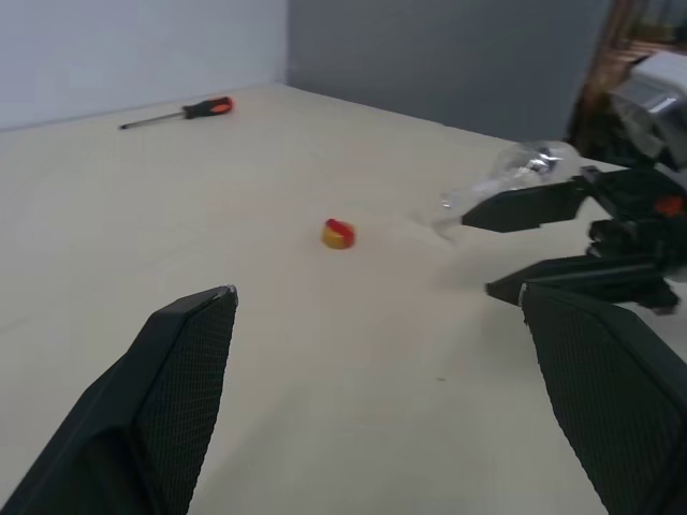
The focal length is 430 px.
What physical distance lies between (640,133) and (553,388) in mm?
175

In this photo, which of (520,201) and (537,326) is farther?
(520,201)

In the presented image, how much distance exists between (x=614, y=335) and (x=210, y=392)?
0.245ft

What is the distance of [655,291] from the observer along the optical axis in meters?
0.212

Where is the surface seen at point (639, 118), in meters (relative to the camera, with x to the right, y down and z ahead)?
(0.136, -0.066, 0.193)

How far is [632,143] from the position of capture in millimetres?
222

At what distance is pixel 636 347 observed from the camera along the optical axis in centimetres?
6.8

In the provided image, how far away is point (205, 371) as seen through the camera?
8.1 cm

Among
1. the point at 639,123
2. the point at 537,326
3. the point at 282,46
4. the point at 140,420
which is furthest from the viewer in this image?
the point at 282,46

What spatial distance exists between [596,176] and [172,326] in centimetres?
25.3

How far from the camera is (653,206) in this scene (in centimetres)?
21.4

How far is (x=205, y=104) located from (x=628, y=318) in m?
0.690

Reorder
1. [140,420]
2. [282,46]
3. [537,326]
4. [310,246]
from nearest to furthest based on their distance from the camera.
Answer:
[140,420]
[537,326]
[310,246]
[282,46]

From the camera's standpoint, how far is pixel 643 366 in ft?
0.211

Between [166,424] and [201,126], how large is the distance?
24.65 inches

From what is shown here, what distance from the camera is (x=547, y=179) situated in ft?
0.966

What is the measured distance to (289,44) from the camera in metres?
0.894

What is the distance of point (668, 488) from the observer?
0.061 m

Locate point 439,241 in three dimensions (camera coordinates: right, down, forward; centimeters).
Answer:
(8.3, -1.7, 37.0)

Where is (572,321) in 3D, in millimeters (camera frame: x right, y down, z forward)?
(45, 12, 82)

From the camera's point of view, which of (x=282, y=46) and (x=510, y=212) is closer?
(x=510, y=212)

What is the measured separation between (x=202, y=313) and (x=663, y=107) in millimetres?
206

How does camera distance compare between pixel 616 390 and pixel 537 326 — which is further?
pixel 537 326
